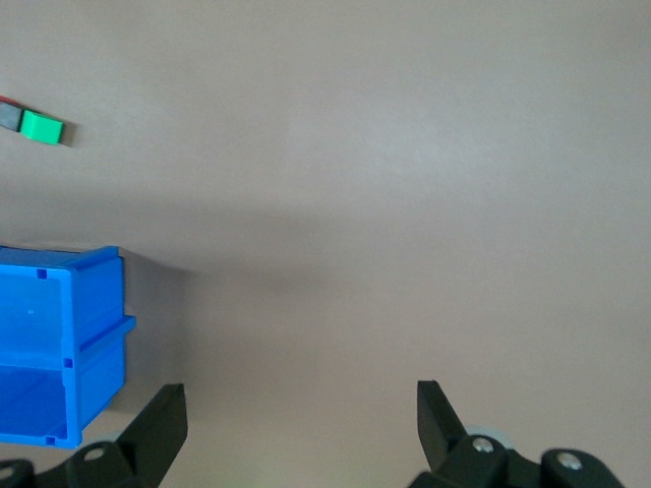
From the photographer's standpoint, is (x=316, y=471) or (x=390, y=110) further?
(x=316, y=471)

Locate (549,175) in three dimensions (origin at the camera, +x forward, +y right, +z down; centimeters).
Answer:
(56.2, 31.9, -10.1)

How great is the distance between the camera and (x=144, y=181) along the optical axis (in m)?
0.60

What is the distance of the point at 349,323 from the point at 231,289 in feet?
0.64

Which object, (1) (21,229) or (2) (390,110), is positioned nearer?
(2) (390,110)

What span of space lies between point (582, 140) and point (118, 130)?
67.7cm

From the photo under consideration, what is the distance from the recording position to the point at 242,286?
0.62m

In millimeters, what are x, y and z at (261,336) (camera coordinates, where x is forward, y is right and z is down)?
(637, -107, 146)

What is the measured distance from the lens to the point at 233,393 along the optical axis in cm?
66.1

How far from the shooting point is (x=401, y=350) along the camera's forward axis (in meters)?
0.63

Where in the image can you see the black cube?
(9, 116)

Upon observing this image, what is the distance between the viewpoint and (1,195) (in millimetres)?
621

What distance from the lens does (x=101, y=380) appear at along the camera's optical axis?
58.4 centimetres

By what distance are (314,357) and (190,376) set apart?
214 mm

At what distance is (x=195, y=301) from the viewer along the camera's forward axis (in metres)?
0.63

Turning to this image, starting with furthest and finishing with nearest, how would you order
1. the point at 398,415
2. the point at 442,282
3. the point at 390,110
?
the point at 398,415 > the point at 442,282 > the point at 390,110

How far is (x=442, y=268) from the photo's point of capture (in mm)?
597

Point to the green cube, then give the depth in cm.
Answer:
(42,127), 55.6 cm

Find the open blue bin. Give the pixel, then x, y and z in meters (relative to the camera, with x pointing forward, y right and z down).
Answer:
(98, 336), at (0.562, -0.331, 0.130)

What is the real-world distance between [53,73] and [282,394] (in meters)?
0.61
